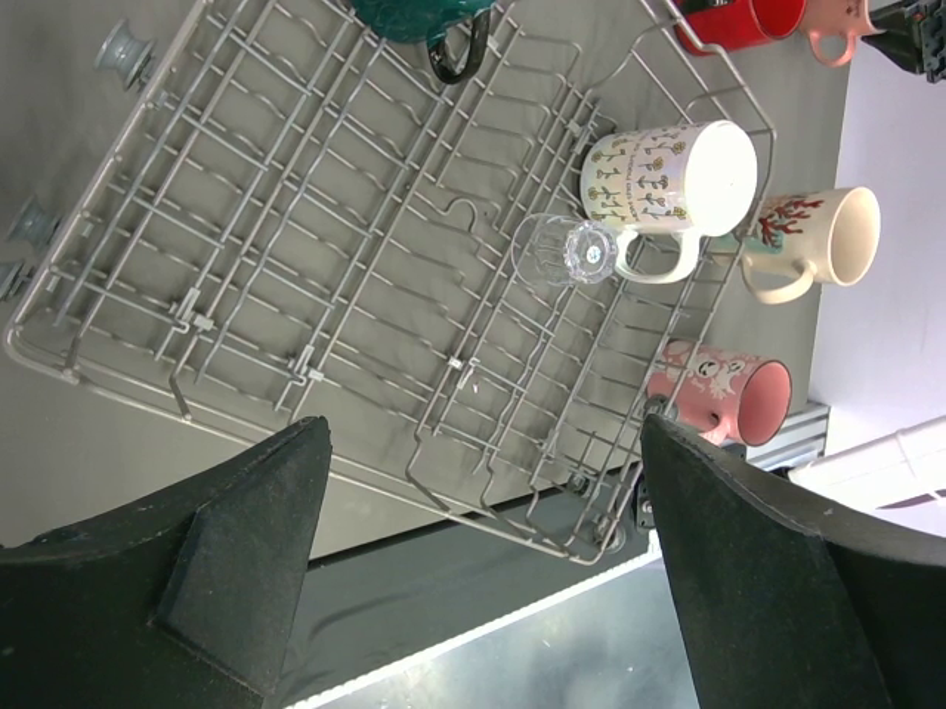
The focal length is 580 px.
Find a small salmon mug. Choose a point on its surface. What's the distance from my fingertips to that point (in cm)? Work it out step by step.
Where the fingertips would meet: at (484, 429), depth ≈ 14.9 cm
Small salmon mug: at (733, 395), depth ≈ 53.6 cm
Forward = object depth − fingertip depth = 53.6 − 14.9 = 38.7 cm
Right of the fingertips ≈ 23.5 cm
Down from the fingertips ≈ 1.8 cm
Straight-line distance = √(forward² + right² + down²) = √(38.7² + 23.5² + 1.8²) = 45.3 cm
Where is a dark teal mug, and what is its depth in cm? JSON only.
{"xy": [402, 21], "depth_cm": 37.6}
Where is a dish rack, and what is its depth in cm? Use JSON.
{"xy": [281, 251], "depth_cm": 39.9}
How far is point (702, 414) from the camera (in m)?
0.553
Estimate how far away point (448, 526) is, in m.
0.525
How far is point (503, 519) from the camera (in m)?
0.544
